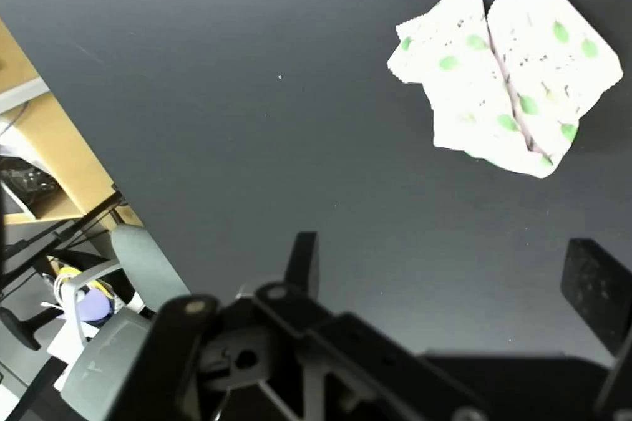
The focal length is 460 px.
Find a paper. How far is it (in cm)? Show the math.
Location: (515, 67)
Opposite edges: (438, 3), (568, 147)
Size in pixels = √((568 − 438)² + (147 − 3)²) = 194 px
True size ≈ 14.8 cm
Depth = focal length × true size / size in pixels = 460 × 14.8 / 194 = 35.1 cm
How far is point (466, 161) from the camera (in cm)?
43.6
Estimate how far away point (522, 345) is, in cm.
56.3
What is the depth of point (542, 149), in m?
0.329
